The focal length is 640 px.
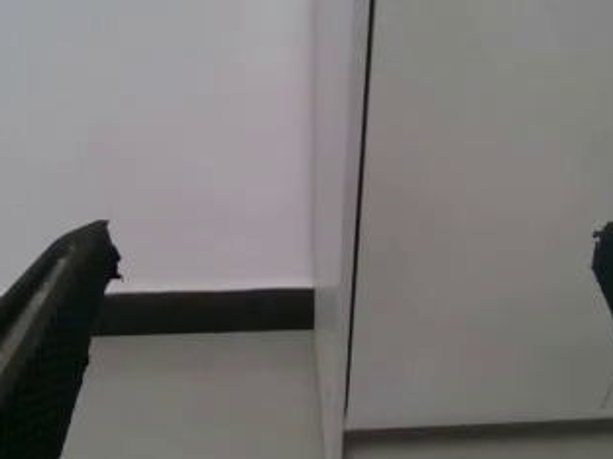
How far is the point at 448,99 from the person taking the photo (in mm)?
332

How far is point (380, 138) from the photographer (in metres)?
0.341

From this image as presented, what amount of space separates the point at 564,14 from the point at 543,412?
320mm

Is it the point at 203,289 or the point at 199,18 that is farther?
the point at 203,289

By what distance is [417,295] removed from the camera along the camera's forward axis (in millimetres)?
410

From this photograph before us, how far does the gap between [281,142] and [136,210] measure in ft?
0.522

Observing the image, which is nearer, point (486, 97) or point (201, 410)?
point (486, 97)

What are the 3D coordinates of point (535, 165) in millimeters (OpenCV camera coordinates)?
(129, -36, 362)

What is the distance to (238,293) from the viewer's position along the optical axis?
0.675m

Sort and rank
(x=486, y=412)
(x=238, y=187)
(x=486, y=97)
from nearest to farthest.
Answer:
(x=486, y=97) → (x=486, y=412) → (x=238, y=187)

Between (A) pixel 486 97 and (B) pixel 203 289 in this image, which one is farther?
(B) pixel 203 289

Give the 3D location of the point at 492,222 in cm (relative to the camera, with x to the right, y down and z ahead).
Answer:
(11.1, -0.4, 38.2)

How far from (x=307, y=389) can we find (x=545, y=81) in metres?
0.425

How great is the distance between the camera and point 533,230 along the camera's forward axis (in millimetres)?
388

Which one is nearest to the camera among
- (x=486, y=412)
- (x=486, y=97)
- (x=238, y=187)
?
(x=486, y=97)

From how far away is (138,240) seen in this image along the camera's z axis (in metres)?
0.639

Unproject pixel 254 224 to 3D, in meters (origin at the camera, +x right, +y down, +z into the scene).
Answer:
(-0.053, -0.004, 0.637)

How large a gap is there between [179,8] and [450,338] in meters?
0.336

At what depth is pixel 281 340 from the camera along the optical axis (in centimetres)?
70.2

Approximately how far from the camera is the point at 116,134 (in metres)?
0.577

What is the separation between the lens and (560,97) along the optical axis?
0.338 meters

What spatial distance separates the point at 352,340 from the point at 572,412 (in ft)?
0.693

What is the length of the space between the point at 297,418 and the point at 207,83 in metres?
0.335
